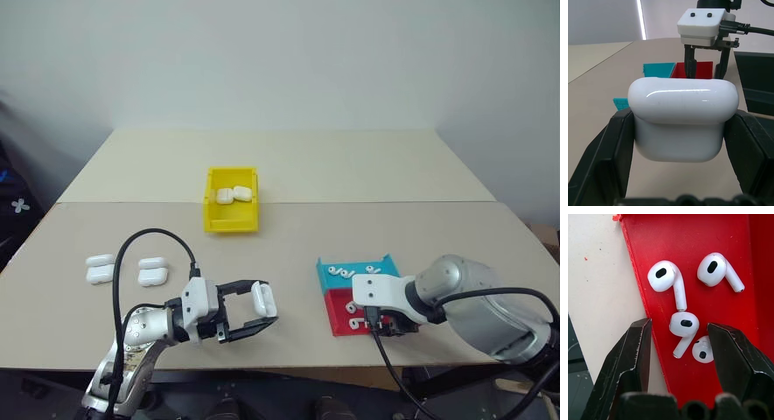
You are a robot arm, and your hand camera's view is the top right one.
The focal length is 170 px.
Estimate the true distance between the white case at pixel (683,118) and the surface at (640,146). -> Straight line: 0.032 m.
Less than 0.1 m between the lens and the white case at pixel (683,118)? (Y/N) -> Y.
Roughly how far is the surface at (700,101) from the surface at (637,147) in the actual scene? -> They're about 0.045 m apart.
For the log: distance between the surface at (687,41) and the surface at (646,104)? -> I'd say 0.157 m.
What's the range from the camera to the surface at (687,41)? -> It's roughly 0.207 m from the lens.
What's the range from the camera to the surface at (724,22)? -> It's about 0.193 m away.
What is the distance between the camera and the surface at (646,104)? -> 0.072 m or so.
